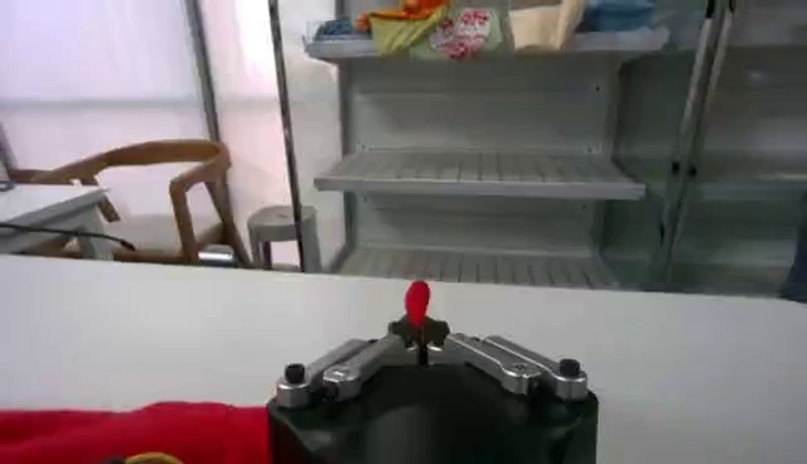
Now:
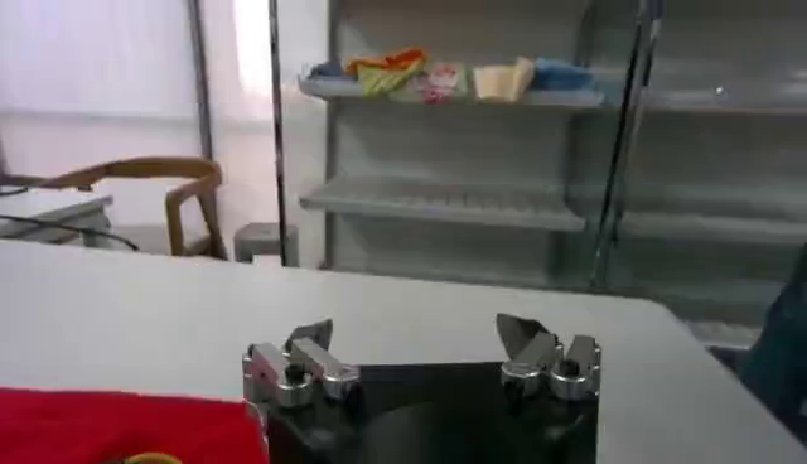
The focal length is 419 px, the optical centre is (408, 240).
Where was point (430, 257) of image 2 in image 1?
[461, 235]
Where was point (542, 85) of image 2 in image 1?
[594, 25]
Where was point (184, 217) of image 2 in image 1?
[192, 205]
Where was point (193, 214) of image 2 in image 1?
[202, 202]
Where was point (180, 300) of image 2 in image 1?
[162, 333]
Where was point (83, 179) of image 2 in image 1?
[85, 170]
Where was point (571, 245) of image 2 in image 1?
[624, 215]
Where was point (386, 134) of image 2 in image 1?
[406, 100]
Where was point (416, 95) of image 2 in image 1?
[441, 49]
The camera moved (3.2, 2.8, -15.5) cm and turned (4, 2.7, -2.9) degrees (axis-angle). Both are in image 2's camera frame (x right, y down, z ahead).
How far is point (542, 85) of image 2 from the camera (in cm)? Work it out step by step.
In image 1: (594, 25)
Lens distortion: small
Without the rotation = (594, 25) rotated by (-4, -2.7, 2.9) degrees = (575, 73)
Parallax in x = 575 - 542 = 33 px
Pixels from centre = 575 - 408 = 167 px
Depth = (focal length × move right - pixels from centre × move ahead) / parallax = (419 × 3.2 - 167 × (-15.5)) / 33 = (1340.8 - (-2588.5)) / 33 = 3929.3 / 33 = 119.1 cm
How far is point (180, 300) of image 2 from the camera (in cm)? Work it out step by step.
In image 1: (162, 333)
Lens distortion: small
Without the rotation = (162, 333) rotated by (-4, -2.7, 2.9) degrees = (125, 354)
Parallax in x = 125 - 180 = -55 px
Pixels from centre = 125 - 408 = -283 px
Depth = (focal length × move right - pixels from centre × move ahead) / parallax = (419 × 3.2 - (-283) × (-15.5)) / (-55) = (1340.8 - 4386.5) / (-55) = -3045.7 / (-55) = 55.4 cm
